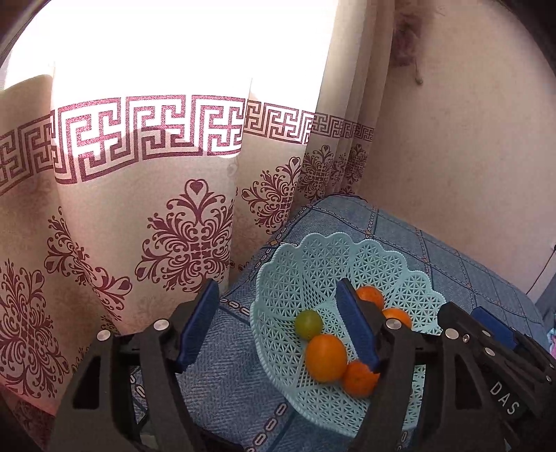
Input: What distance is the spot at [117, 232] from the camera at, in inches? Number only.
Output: 5.0
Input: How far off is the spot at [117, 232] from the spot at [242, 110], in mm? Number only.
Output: 136
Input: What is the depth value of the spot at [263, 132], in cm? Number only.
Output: 27.2
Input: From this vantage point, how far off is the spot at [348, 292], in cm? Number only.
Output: 10.0
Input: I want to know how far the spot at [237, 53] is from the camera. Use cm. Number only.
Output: 12.8
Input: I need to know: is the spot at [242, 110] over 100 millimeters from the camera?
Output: Yes
